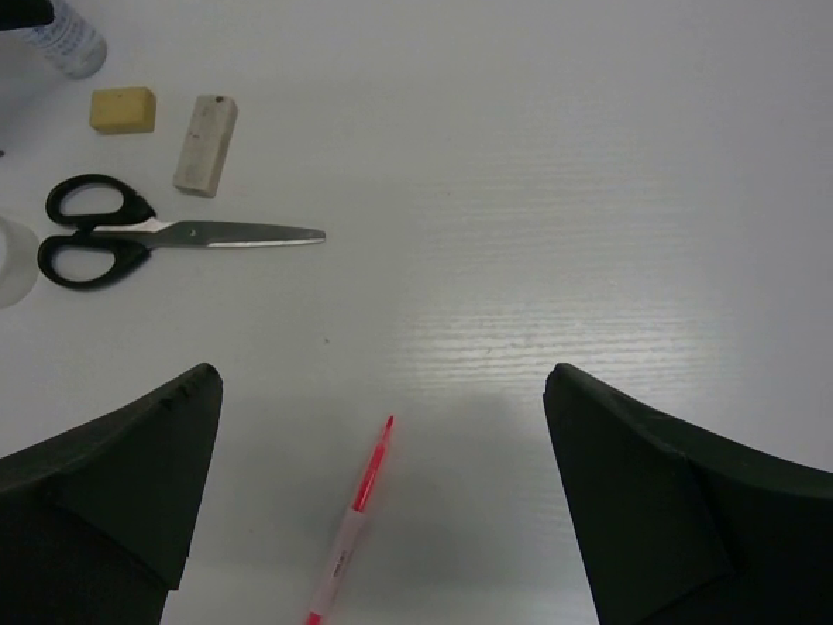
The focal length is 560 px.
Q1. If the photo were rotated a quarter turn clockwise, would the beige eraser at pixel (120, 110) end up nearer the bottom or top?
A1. Top.

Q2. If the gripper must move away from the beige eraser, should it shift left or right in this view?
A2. Right.

